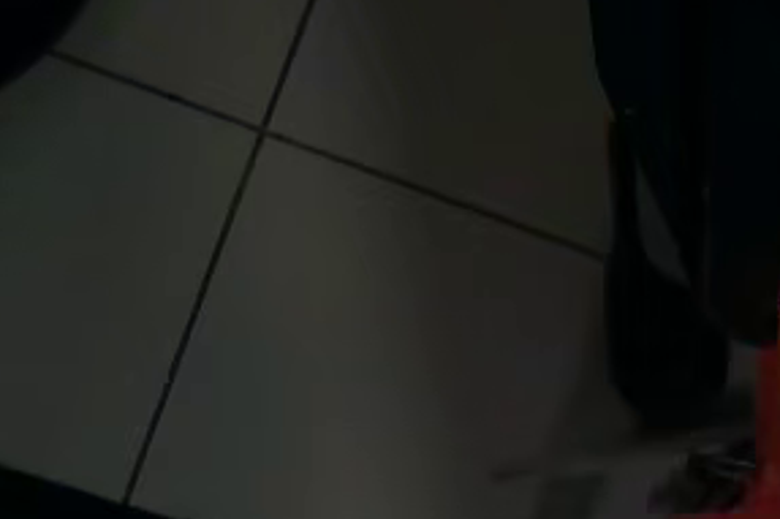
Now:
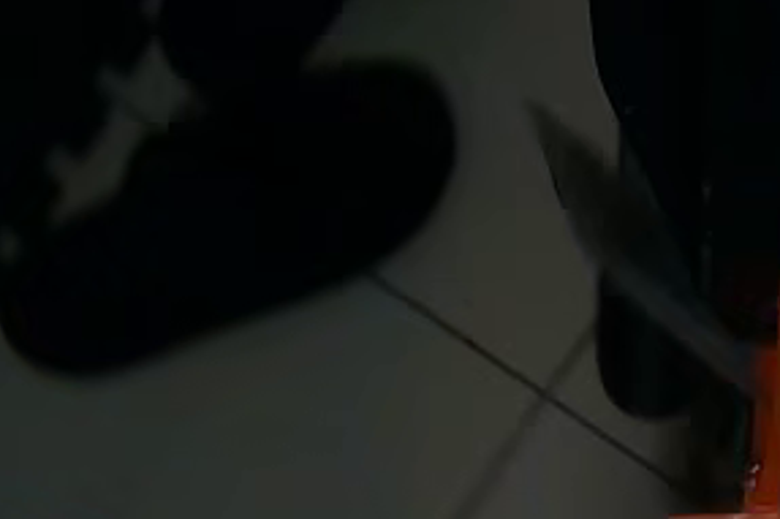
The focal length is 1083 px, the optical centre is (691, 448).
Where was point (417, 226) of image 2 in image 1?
out of view
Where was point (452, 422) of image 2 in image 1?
[178, 180]
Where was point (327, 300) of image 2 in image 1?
[19, 89]
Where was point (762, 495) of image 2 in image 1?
on the gripper
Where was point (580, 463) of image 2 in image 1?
[314, 188]
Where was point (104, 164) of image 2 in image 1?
out of view
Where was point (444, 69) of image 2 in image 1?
out of view
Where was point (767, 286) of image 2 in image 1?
on the gripper
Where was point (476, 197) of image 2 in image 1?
out of view
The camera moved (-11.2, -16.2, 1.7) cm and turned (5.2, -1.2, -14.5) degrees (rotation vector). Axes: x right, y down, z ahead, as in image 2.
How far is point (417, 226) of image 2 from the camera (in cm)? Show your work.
Same point in image 1: out of view, so can't triangulate
Depth ~ 67.2 cm
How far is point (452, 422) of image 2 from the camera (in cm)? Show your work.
Same point in image 1: (178, 180)
Lens distortion: small
Without the rotation = (178, 180) rotated by (-5.2, 1.2, 14.5) degrees = (285, 171)
Disparity in y = 171 - 422 = -251 px
Pixels from centre = 171 - 448 = -277 px
Depth = (focal length * move down - pixels from centre * move ahead) / disparity = (1083 * (-16.2) - (-277) * 1.7) / (-251) = (-17544.6 - (-470.9)) / (-251) = -17073.7 / (-251) = 68.0 cm
